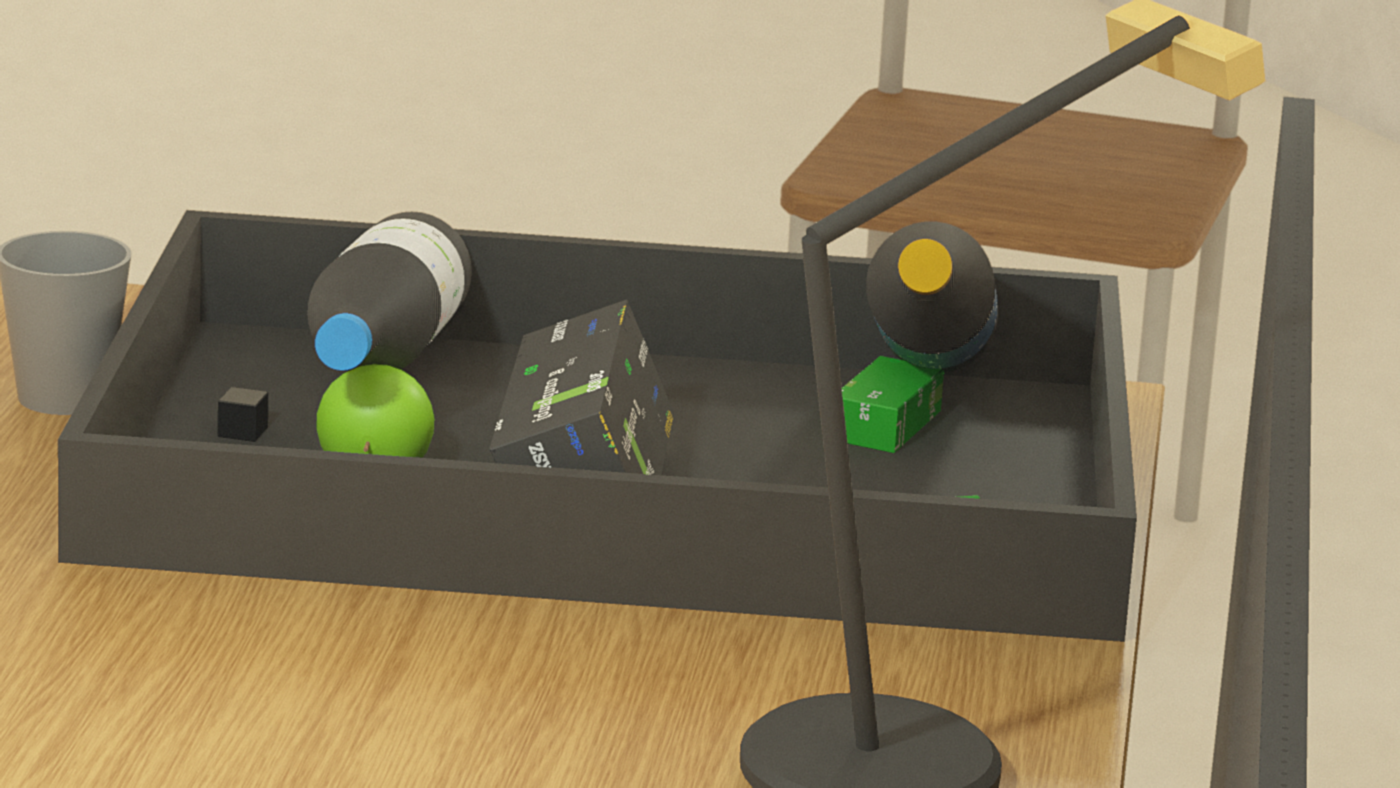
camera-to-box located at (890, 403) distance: 8.5 ft
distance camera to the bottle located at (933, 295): 7.9 ft
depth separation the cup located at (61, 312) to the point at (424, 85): 12.0 ft
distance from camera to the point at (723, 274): 8.9 ft
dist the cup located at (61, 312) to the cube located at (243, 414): 0.4 ft
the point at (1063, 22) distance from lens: 22.0 ft
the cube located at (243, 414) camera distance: 8.3 ft
